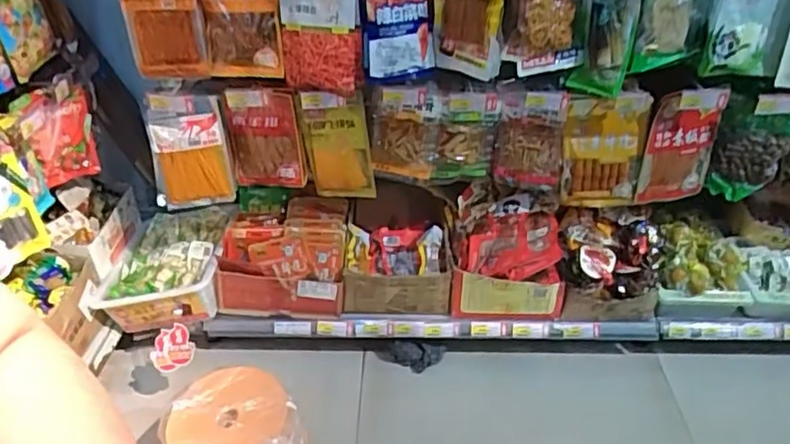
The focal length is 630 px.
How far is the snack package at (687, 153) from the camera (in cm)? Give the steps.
Edge pixels: (696, 88), (663, 201)
Physical size ≈ 27.0 cm
Size in pixels = √((696 - 663)² + (201 - 88)²) = 118 px
Distance from the camera = focal length · physical size / size in pixels = 630 · 27.0 / 118 = 144.2 cm
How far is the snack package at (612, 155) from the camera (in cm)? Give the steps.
Edge pixels: (624, 91), (623, 205)
Physical size ≈ 26.6 cm
Size in pixels = √((624 - 623)² + (205 - 91)²) = 114 px
Distance from the camera = focal length · physical size / size in pixels = 630 · 26.6 / 114 = 147.0 cm
